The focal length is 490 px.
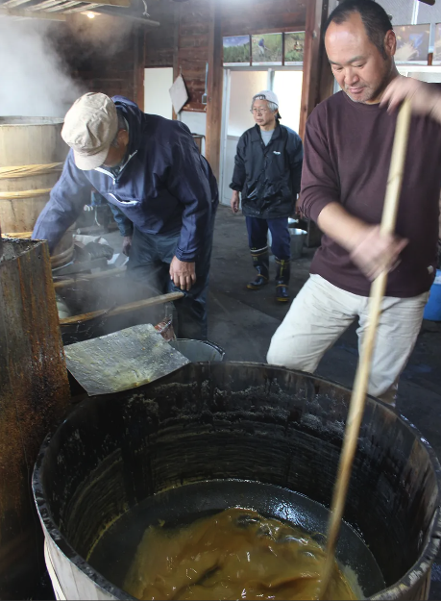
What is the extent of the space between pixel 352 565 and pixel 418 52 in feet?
17.7

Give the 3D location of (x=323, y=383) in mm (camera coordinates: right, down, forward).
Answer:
(438, 352, 2102)

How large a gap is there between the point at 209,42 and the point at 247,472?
8804mm

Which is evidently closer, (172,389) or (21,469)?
(21,469)

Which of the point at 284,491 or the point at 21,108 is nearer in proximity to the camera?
the point at 284,491

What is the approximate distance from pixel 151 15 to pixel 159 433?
10.5m

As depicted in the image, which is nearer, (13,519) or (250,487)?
(13,519)

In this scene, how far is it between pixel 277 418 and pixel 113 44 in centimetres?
1189

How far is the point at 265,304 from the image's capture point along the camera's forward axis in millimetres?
5375

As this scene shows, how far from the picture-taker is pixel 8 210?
3.21 meters

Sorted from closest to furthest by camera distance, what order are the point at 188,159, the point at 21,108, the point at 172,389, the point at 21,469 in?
the point at 21,469 < the point at 172,389 < the point at 188,159 < the point at 21,108

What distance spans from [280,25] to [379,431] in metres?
7.78

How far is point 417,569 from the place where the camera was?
1.31 metres

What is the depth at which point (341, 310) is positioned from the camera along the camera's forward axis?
91.8 inches

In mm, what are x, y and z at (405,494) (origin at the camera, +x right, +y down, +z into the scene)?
(703, 735, 1869)

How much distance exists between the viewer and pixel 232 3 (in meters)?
8.64

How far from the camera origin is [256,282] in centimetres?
580

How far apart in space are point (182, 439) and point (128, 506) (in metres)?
0.38

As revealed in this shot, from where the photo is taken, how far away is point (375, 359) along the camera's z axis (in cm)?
234

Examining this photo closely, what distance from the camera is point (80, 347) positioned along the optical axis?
7.02 ft

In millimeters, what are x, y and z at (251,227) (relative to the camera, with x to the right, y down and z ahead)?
(354, -841, 5680)

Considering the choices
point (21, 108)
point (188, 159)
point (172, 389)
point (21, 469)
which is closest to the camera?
point (21, 469)

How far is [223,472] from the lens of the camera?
2432 millimetres
